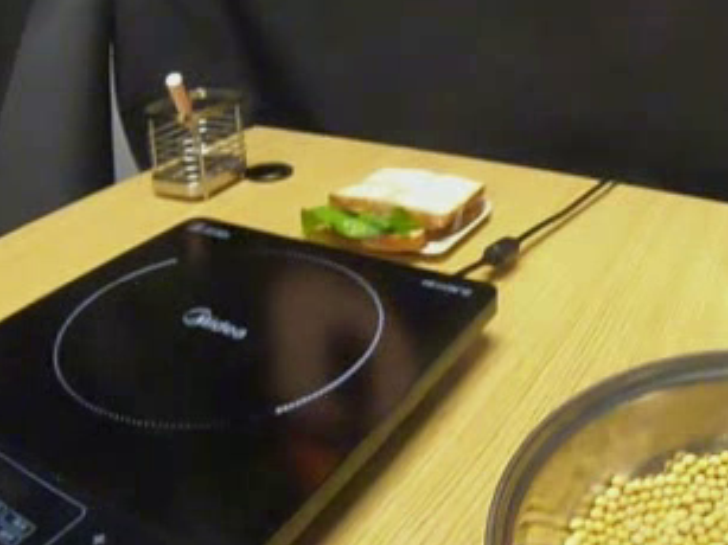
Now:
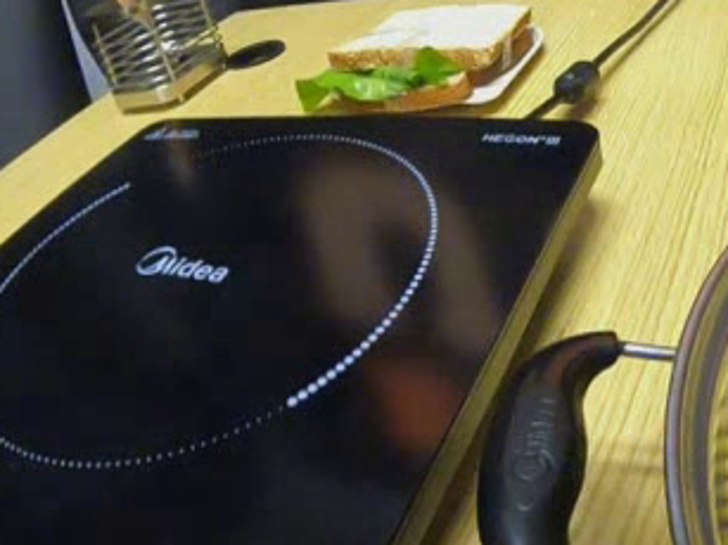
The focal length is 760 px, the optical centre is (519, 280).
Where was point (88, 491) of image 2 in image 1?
[140, 439]
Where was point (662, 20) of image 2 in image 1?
[583, 209]
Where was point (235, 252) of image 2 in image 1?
[244, 323]
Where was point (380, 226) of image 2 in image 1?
[334, 330]
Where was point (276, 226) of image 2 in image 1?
[255, 315]
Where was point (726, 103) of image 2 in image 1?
[604, 285]
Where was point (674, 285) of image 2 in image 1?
[519, 395]
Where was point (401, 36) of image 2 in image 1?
[384, 191]
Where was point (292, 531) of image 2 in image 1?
[261, 475]
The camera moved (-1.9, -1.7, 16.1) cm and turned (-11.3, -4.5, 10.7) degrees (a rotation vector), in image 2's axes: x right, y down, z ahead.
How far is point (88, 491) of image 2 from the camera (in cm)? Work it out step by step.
Match in image 1: (140, 439)
Lens distortion: too large to triangulate
Depth by eye: about 17.6 cm
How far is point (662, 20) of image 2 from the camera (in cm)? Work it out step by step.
Match in image 1: (583, 209)
Lens distortion: too large to triangulate
Depth by eye: about 53.2 cm
